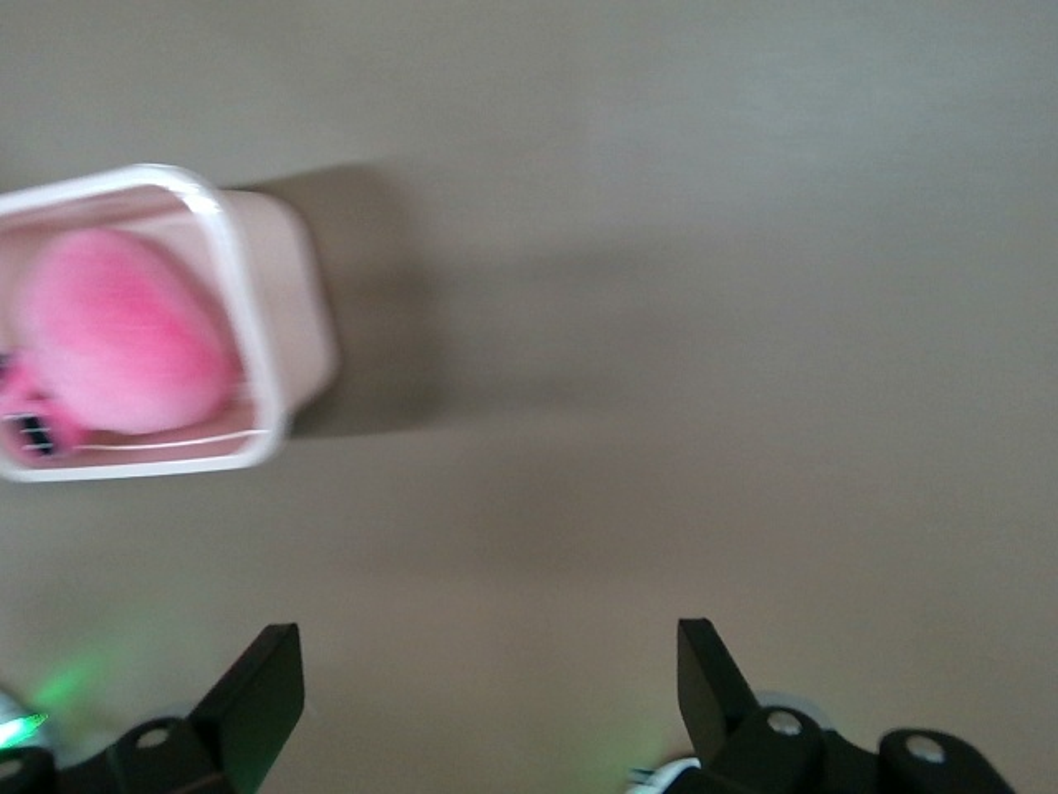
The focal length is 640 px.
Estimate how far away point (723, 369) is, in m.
0.547
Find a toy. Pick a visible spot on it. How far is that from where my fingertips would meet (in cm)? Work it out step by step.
Where the fingertips would meet: pixel (491, 632), depth ≈ 16.4 cm
Toy: pixel (123, 351), depth ≈ 52.0 cm
Forward = object depth - fingertip depth = 52.0 - 16.4 = 35.6 cm
Right of the fingertips ≈ -32.5 cm
Down from the fingertips ≈ -9.9 cm
Straight-line distance = sqrt(forward^2 + right^2 + down^2) = sqrt(35.6^2 + (-32.5)^2 + (-9.9)^2) = 49.2 cm
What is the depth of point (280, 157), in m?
0.571
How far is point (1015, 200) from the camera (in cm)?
46.0
